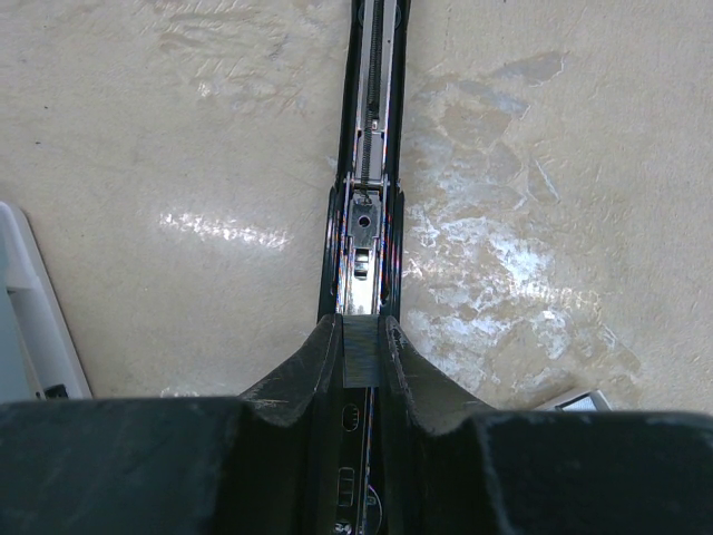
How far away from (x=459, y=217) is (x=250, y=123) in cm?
10.2

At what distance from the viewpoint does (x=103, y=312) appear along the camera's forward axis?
0.187 meters

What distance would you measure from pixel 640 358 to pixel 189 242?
0.198m

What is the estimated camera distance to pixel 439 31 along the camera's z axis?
0.200 meters

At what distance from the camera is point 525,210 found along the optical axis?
190 millimetres

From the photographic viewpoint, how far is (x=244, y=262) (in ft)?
0.618

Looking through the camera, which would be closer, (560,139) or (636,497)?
(636,497)

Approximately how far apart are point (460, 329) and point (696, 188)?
0.400ft

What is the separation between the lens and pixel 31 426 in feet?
0.107

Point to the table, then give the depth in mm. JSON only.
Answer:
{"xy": [579, 167], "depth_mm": 192}

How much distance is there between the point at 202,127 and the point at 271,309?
8.8 cm

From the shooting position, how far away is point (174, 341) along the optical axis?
0.185 metres

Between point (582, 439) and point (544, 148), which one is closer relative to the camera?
point (582, 439)

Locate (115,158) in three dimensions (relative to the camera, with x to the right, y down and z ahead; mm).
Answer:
(-112, -52, 194)

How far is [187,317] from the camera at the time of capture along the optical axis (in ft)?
0.611

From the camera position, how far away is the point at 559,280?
0.611ft

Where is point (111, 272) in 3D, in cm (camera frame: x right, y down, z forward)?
(-11.0, -0.1, 18.9)
